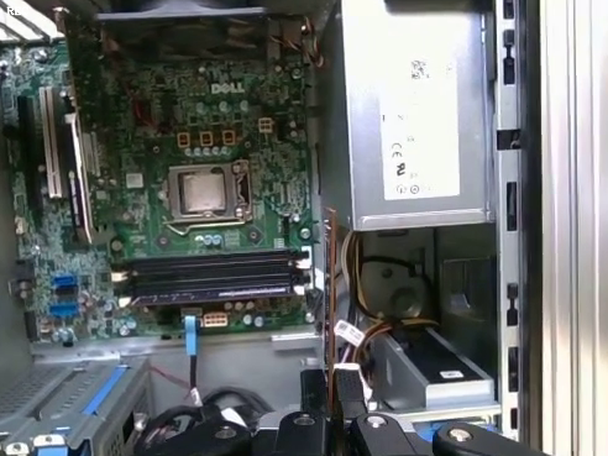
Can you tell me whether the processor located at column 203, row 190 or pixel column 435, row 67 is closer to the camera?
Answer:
pixel column 435, row 67
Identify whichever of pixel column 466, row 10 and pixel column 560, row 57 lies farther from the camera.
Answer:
pixel column 560, row 57
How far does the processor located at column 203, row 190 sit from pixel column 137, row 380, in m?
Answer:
0.162
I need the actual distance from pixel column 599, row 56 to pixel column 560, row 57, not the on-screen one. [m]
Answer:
0.038
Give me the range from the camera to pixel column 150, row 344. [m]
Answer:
0.420
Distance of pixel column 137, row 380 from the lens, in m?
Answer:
0.387
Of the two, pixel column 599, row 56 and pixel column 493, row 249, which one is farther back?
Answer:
pixel column 599, row 56
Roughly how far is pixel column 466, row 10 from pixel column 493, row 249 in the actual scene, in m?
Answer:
0.132
